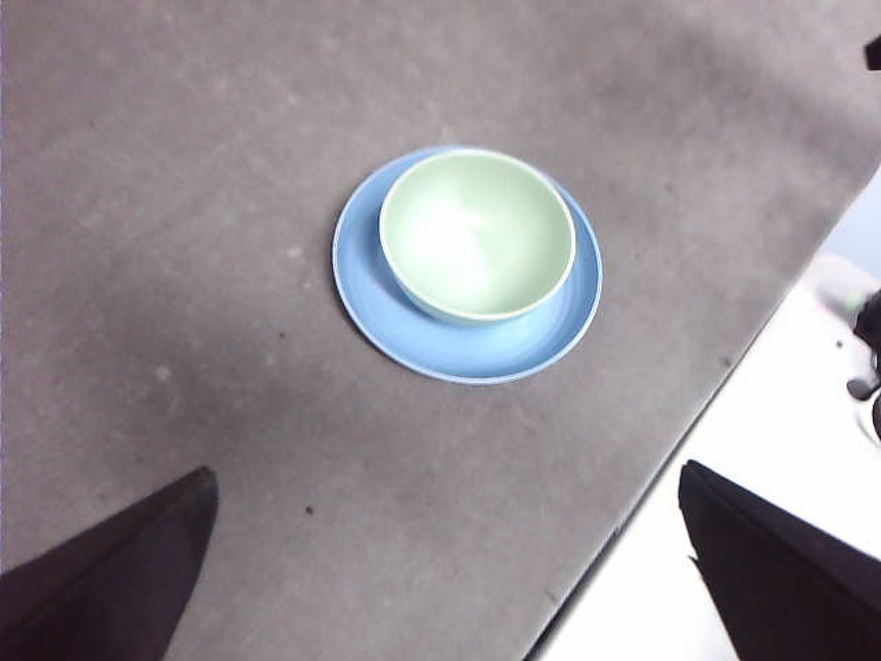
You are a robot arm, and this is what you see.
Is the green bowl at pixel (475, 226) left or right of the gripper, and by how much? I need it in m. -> 0.018m to the right, roughly.
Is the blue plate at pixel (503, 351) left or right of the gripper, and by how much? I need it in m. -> 0.037m to the right, roughly.
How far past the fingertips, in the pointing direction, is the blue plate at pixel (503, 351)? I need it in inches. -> Around 12.4in forward.
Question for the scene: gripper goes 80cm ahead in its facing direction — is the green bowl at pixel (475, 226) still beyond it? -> nope
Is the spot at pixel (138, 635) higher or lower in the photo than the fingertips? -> The spot at pixel (138, 635) is lower in the photo.
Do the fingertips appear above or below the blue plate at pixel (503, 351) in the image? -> In the image, the fingertips are below the blue plate at pixel (503, 351).
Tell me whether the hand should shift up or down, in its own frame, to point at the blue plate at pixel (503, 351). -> Move down.
